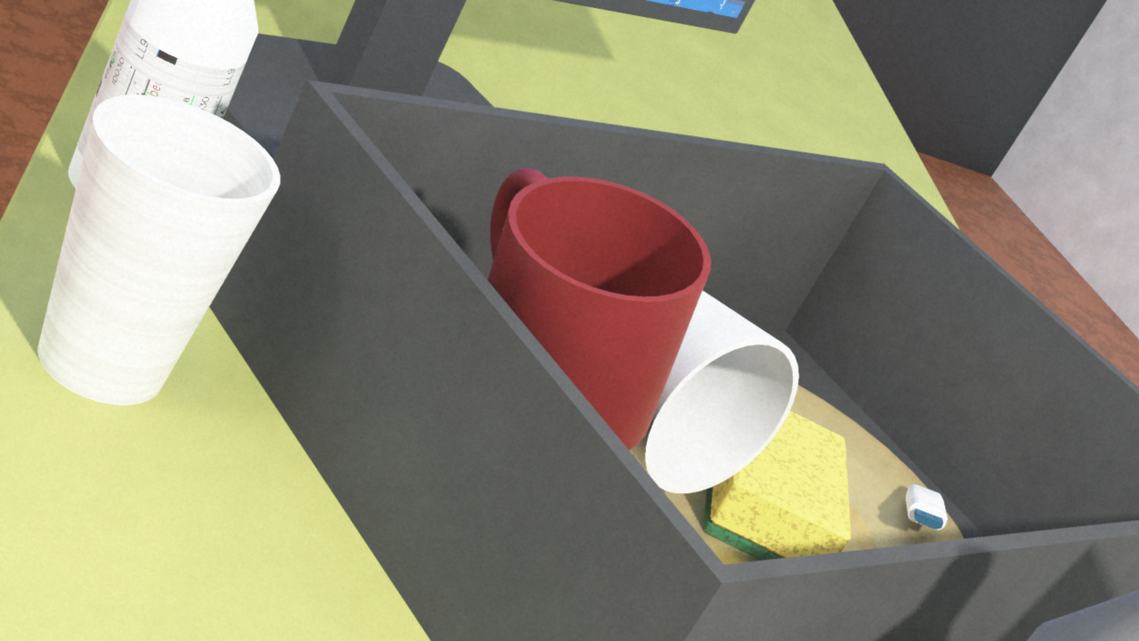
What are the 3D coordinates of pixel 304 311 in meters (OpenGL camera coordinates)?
(-0.110, 0.004, -0.716)

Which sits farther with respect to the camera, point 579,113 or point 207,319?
point 579,113

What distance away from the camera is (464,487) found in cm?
63.6

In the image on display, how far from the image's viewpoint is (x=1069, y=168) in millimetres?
4130

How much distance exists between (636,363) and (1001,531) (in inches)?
13.83

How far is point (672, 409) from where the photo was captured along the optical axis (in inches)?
31.65

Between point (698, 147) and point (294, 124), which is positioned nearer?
point (294, 124)

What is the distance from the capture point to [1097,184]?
403.6 centimetres

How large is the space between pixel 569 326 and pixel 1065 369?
1.195 ft

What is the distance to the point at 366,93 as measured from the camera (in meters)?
0.735

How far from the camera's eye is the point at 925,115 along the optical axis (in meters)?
4.192

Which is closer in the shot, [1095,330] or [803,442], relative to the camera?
[803,442]

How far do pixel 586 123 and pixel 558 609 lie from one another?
0.988 ft

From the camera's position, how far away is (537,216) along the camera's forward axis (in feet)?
2.260

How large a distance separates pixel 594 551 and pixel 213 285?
19.0 cm

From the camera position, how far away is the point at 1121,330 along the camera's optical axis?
3816 mm

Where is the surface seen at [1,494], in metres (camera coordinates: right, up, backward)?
(-0.202, -0.062, -0.608)
